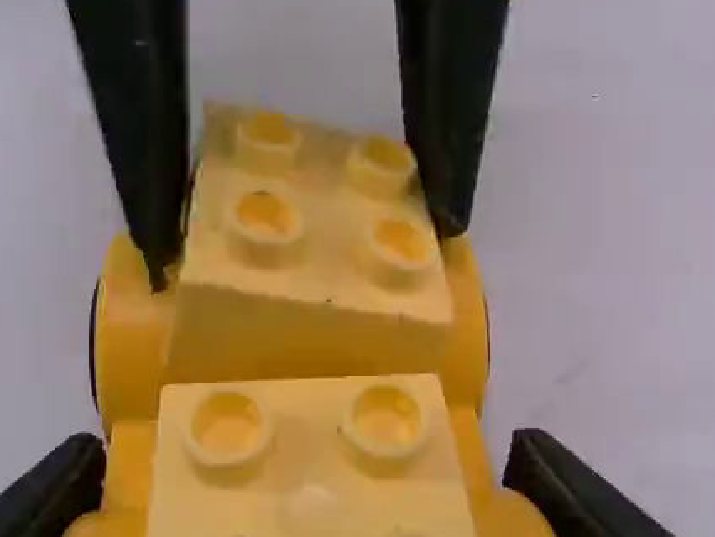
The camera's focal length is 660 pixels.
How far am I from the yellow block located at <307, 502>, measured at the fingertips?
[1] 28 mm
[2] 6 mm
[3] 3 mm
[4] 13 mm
[1] 28 mm
